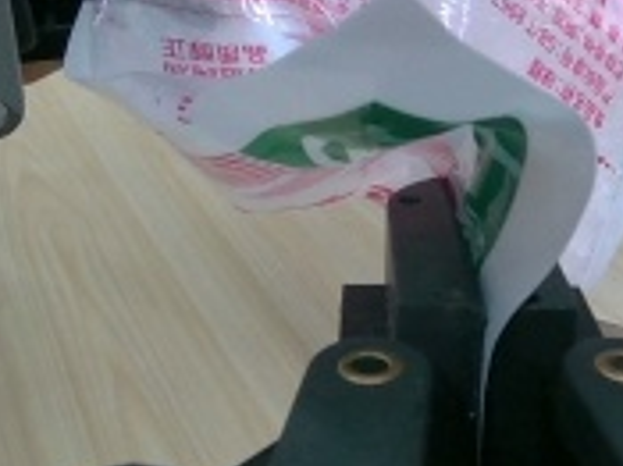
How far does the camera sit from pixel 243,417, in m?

0.288

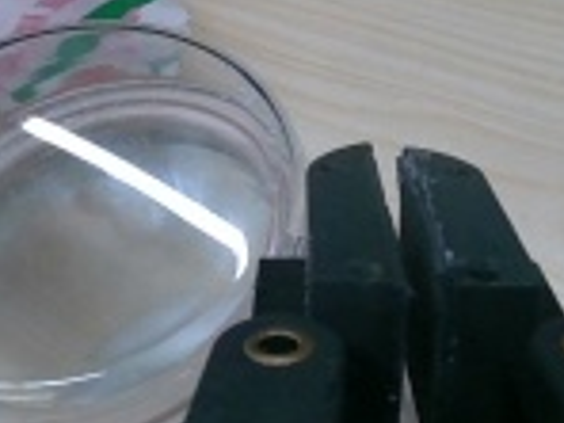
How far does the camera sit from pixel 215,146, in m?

0.144

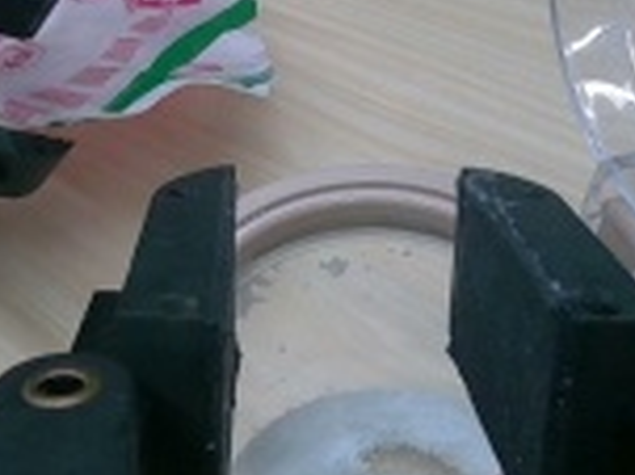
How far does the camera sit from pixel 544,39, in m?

0.345

